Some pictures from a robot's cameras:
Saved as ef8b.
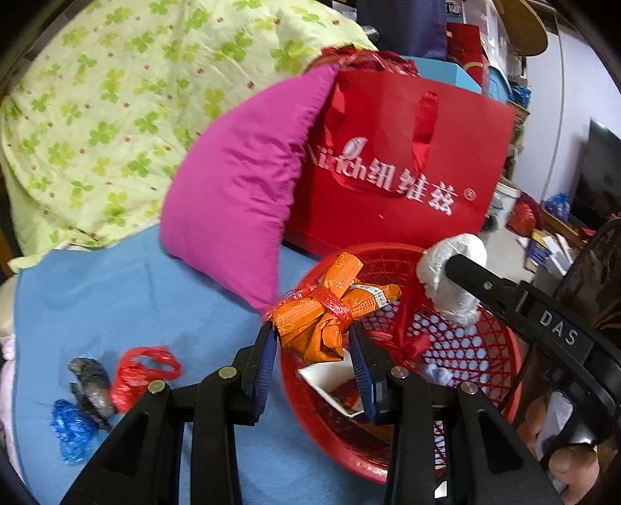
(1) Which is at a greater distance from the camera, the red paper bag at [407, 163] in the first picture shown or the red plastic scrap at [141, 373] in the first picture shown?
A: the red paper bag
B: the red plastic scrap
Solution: A
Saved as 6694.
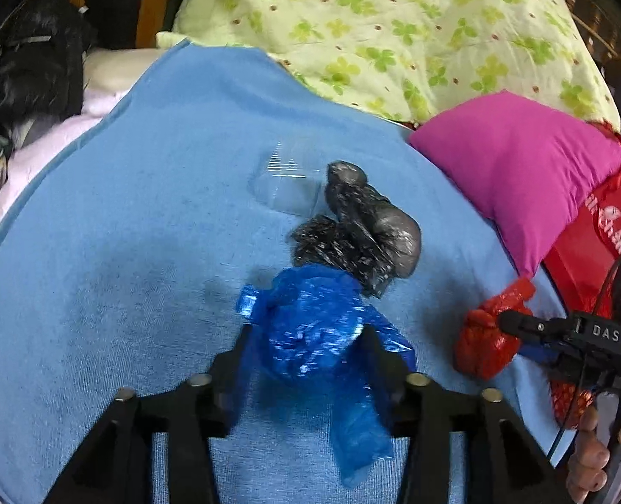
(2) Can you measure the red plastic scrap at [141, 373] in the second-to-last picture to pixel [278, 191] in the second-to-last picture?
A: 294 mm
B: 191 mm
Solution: A
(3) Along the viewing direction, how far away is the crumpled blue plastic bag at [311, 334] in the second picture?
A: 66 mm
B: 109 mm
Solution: B
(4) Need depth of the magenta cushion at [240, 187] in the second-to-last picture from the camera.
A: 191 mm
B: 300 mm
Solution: B
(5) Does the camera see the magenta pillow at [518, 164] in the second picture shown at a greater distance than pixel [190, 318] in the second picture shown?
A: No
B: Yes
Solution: B
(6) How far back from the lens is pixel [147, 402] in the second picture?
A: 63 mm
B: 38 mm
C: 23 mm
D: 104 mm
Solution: A
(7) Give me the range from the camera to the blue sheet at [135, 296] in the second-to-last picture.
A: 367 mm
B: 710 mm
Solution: A
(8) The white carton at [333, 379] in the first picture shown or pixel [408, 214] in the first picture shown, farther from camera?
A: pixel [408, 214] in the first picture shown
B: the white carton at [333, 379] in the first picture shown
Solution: A
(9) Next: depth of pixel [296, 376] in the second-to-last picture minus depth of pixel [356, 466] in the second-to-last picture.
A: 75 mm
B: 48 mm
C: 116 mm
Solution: B
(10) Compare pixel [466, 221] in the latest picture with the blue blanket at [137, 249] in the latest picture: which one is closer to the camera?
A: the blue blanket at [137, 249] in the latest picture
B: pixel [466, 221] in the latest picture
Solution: A
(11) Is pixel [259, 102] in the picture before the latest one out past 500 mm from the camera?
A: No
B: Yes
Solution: A
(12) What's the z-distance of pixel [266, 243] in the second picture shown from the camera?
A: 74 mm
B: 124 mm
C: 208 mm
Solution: C
